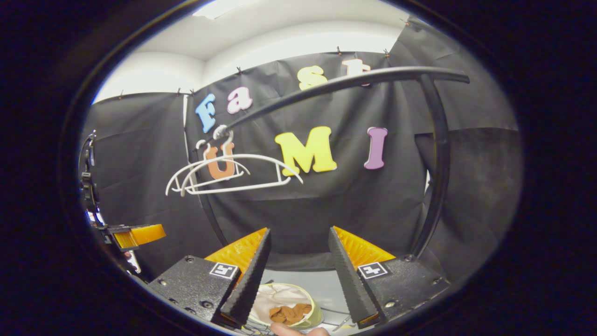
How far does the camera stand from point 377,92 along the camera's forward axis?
0.794 meters

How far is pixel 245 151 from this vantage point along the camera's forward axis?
904 millimetres

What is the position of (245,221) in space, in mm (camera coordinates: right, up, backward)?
(-418, -435, -1021)

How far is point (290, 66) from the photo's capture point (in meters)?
0.825

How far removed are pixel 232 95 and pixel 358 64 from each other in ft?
3.216

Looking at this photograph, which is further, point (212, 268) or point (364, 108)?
point (364, 108)

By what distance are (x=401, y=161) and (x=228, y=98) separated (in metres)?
1.332

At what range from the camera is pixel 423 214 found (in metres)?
0.713

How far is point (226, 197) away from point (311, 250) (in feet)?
2.686

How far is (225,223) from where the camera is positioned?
1036mm

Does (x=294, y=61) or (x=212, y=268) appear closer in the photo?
(x=212, y=268)

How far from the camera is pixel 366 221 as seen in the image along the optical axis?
3.120 ft

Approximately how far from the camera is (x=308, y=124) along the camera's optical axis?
86.9cm

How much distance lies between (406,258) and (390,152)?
0.971 meters

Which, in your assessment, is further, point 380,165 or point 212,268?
point 380,165

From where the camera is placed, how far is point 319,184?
0.921m

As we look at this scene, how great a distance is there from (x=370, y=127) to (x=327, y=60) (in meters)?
0.655

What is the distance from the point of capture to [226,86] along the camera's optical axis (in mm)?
882

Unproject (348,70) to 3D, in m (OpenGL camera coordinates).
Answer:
(0.340, 0.812, -0.788)

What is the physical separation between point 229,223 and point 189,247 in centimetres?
44.1

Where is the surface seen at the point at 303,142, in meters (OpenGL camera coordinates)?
(0.022, 0.200, -0.885)
